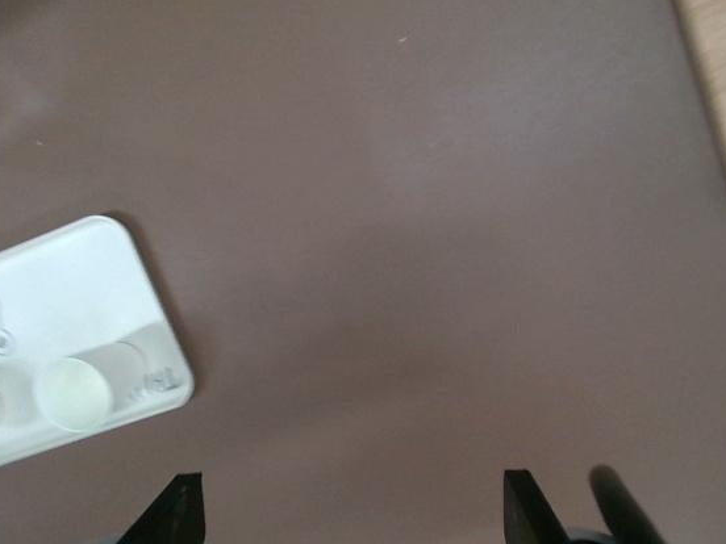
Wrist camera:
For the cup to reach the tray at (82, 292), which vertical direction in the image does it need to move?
Up
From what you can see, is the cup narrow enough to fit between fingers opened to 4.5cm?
Nope
